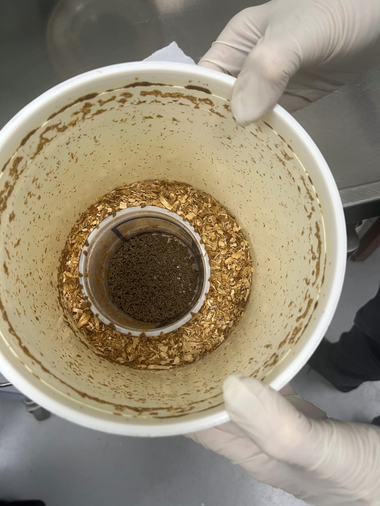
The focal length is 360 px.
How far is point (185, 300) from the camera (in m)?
0.31
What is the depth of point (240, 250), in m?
0.28
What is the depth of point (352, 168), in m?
0.33
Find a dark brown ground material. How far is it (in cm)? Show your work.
Pixel: (153, 278)
Opposite edges: (132, 238), (176, 319)
Span in pixels = √((176 - 132)² + (319 - 238)²) = 92 px
Real span ≈ 8.2 cm
Depth = focal length · real span / span in pixels = 360 · 8.2 / 92 = 32.1 cm
